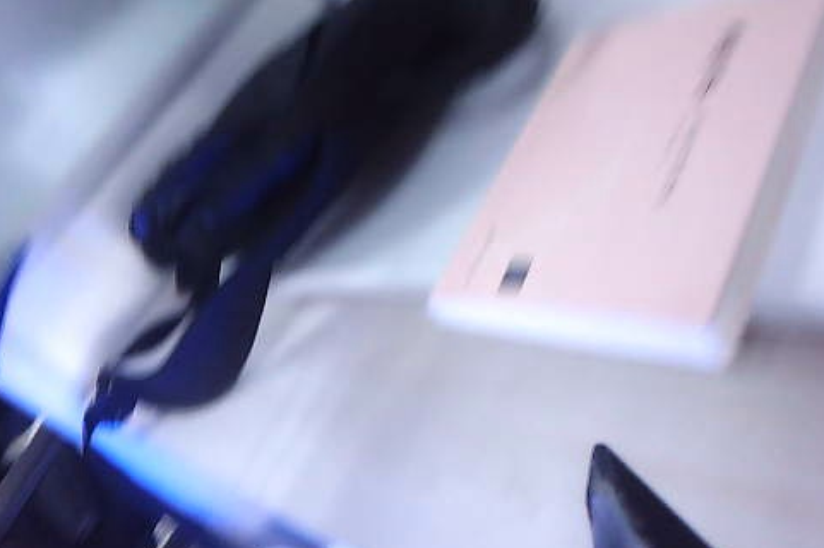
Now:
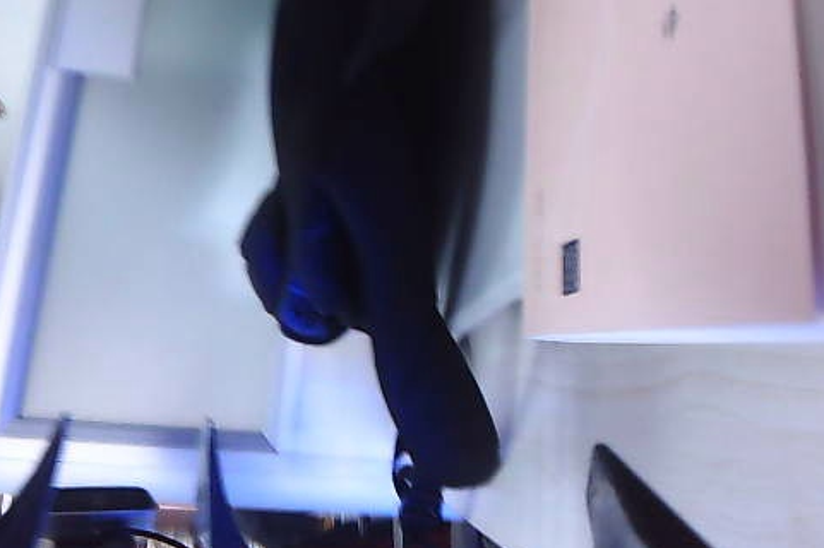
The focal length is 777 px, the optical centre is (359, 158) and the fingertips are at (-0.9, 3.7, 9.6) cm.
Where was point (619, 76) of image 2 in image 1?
[606, 203]
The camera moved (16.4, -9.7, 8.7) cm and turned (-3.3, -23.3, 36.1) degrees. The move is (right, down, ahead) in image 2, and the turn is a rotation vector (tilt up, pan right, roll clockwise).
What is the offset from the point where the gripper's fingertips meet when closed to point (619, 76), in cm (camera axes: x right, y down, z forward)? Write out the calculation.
Same point in image 1: (606, 203)
Lens distortion: small
Corrected for the turn = (606, 203) rotated by (3.3, 23.3, -36.1) degrees = (965, -142)
Disparity in x = 965 − 619 = 346 px
Pixels from centre = 965 − 359 = 606 px
Depth = (focal length × move right − pixels from centre × move ahead) ÷ disparity = (777 × 16.4 − 606 × 8.7) ÷ 346 = (12742.8 − 5272.2) ÷ 346 = 7470.6 ÷ 346 = 21.6 cm
Right of the camera = (x − centre x) × depth ÷ focal length = (619 − 359) × 21.6 ÷ 777 = 7.2 cm
Down from the camera = (y − centre y) × depth ÷ focal length = (76 − 158) × 21.6 ÷ 777 = -2.3 cm
Offset = (right, down, depth) − fingertips = (7.2, -2.3, 21.6) − (-0.9, 3.7, 9.6) = (8.1, -6.0, 12.0) cm
Would the fingertips close on that exact spot? no
